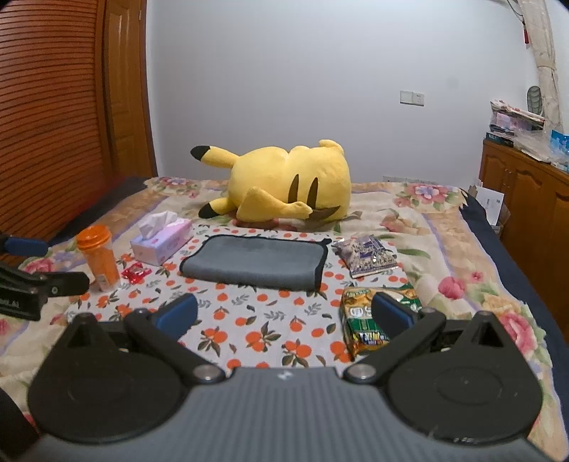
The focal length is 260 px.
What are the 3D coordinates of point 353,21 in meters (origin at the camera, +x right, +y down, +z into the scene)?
(0.448, -1.396, 1.286)

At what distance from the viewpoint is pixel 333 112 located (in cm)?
161.7

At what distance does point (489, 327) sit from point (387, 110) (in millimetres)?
1795

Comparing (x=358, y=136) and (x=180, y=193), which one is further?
(x=358, y=136)

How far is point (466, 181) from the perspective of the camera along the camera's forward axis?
159.7 centimetres

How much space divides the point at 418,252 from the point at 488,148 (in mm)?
1456

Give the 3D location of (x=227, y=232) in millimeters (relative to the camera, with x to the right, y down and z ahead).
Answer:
(-163, 1, 728)

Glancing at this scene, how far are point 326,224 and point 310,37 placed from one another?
4.601ft

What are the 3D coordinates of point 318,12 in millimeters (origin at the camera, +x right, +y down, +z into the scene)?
(215, -1474, 1296)

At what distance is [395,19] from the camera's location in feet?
3.96

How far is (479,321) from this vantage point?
7.0cm

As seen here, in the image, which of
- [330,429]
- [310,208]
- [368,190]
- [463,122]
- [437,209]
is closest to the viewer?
[330,429]

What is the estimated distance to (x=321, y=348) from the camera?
0.37m

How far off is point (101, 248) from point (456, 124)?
6.587 ft

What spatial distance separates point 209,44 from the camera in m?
1.51

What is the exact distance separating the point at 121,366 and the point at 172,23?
2.35 meters

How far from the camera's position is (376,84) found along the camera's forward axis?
146.9cm

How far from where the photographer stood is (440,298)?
0.46m

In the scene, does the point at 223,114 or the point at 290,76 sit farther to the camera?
the point at 223,114

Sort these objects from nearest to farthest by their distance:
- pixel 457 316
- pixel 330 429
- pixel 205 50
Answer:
pixel 330 429 → pixel 457 316 → pixel 205 50

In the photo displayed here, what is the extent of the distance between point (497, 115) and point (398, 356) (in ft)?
6.58

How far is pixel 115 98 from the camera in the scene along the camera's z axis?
1404 millimetres
